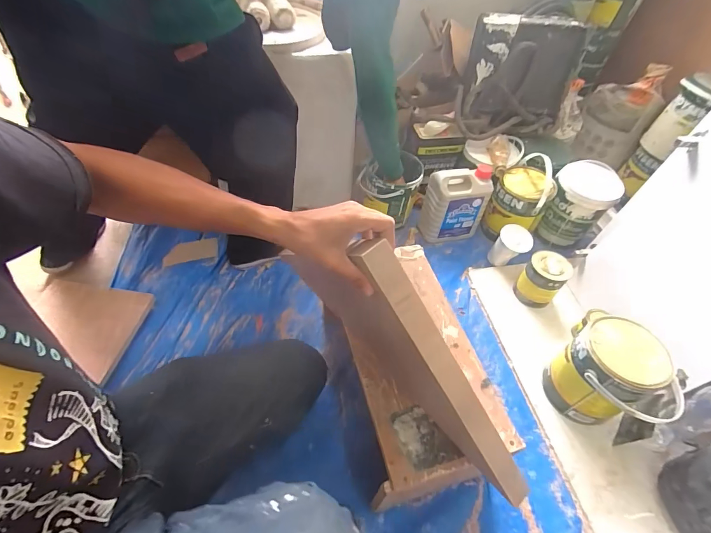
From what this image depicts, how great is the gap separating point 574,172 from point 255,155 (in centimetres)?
95.4

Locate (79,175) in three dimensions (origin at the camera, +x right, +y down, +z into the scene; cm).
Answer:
(-26.0, -8.6, 34.1)

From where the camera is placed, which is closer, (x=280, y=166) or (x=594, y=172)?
(x=280, y=166)

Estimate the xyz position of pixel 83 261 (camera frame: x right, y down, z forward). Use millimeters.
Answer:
(-787, -14, 1045)

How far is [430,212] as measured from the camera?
3.571ft

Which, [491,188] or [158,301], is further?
[491,188]

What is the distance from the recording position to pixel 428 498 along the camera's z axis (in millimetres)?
721

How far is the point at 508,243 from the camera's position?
1.037m

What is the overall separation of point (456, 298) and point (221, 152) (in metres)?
0.718

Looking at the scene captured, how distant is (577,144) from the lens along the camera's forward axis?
136.7 centimetres

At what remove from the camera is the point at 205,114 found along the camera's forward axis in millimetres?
706

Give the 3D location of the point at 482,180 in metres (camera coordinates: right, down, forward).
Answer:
(0.368, -0.250, 1.049)

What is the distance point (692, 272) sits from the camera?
78.4cm

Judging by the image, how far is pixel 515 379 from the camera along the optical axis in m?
0.889

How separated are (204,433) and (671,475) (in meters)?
0.876

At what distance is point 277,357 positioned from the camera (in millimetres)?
647

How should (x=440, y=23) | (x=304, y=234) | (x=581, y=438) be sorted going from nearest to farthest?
(x=304, y=234) < (x=581, y=438) < (x=440, y=23)

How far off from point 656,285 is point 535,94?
68.7 cm

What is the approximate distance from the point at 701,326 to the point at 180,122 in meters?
1.135

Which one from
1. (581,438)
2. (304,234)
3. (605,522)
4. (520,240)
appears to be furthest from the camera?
(520,240)

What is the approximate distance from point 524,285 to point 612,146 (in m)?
0.731

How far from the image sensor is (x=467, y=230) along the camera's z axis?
1.146m

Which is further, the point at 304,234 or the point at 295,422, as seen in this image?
the point at 295,422
